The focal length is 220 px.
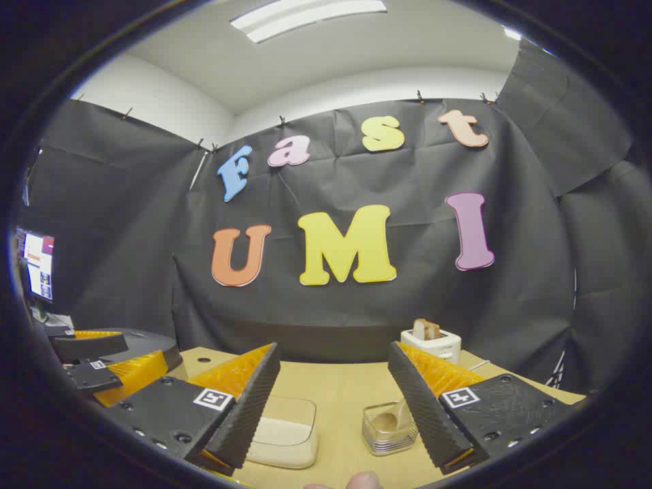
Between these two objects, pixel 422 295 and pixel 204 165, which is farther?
pixel 204 165

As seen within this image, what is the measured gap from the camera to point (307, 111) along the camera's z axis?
5.655 ft

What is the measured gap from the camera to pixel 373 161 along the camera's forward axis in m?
0.896

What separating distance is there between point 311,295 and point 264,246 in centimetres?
32.9

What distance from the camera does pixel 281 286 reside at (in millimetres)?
862

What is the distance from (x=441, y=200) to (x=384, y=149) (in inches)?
14.50

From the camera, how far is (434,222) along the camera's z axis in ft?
2.380

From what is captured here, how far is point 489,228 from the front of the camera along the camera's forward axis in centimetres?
64.4

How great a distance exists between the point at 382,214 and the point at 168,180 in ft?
4.359

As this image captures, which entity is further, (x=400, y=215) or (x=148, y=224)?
(x=148, y=224)

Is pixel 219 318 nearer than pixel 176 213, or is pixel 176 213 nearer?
pixel 219 318

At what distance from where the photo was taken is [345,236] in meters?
0.834

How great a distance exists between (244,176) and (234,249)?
0.498 meters

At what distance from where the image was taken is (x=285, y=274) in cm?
87.7

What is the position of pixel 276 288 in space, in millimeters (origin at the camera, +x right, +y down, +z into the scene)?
(-199, 196, 867)

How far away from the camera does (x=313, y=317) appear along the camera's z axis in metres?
0.777

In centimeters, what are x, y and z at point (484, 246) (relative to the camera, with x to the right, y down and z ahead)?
(55.0, -0.8, 63.6)
